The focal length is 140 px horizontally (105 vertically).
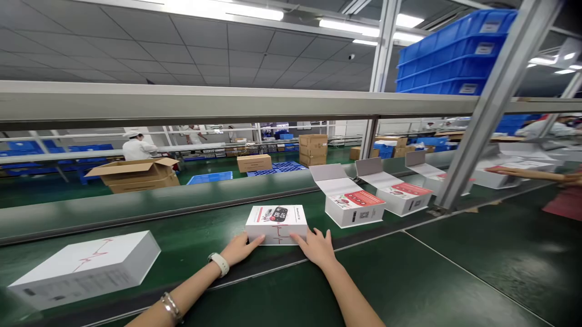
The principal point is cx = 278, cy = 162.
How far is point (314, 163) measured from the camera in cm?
302.9

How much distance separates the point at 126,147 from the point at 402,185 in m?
3.375

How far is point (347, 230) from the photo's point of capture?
49.3cm

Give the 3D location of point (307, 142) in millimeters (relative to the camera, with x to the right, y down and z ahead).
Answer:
(598, -539, 2904)

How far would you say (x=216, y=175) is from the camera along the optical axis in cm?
152.9

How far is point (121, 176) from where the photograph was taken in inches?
68.57

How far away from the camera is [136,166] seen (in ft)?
5.659

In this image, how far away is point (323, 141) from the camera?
2887 millimetres

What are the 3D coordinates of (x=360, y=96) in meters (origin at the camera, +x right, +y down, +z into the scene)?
(0.141, -0.151, 0.243)

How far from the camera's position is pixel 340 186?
22.78 inches

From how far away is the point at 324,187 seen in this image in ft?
1.872

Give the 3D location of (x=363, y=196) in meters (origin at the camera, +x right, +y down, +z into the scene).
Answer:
(0.305, 0.164, 0.505)

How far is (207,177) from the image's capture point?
1.534m

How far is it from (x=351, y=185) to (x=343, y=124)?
5586mm
